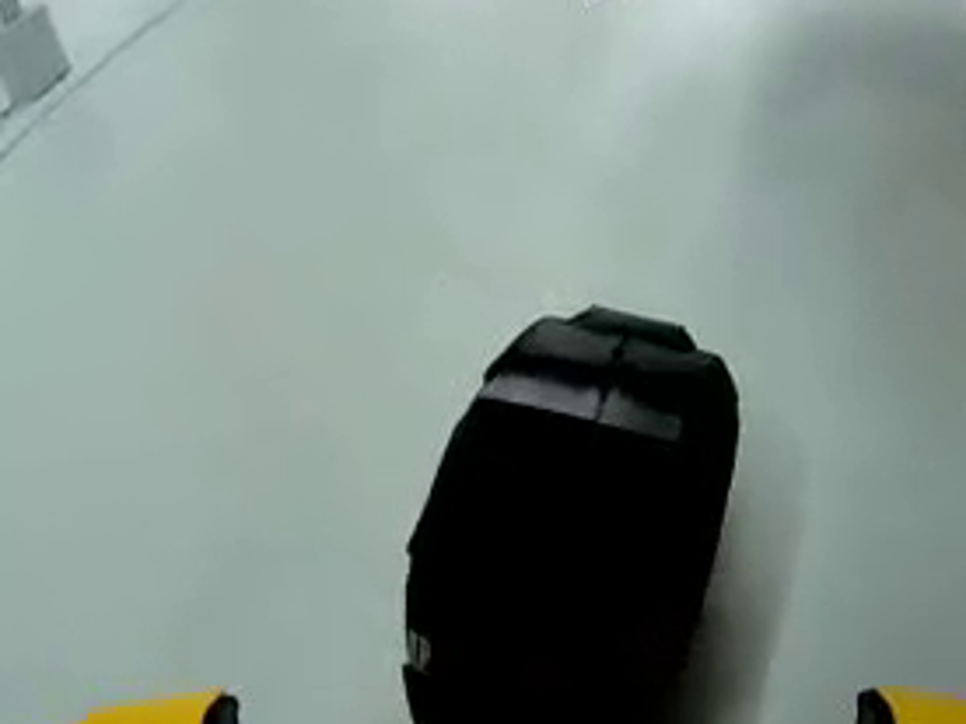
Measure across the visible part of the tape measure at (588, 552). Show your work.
True size ≈ 4.3 cm
Edges: (420, 511), (709, 583)
Apparent size = √((709 − 420)² + (583 − 511)²) = 298 px
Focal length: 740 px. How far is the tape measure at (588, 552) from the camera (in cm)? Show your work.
Depth = focal length × true size ÷ apparent size = 740 × 4.3 ÷ 298 = 10.7 cm
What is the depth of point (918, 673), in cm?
16.0
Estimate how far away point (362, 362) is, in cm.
22.3
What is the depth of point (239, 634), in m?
0.170
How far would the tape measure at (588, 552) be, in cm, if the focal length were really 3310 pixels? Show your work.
Depth = focal length × true size ÷ apparent size = 3310 × 4.3 ÷ 298 = 47.8 cm
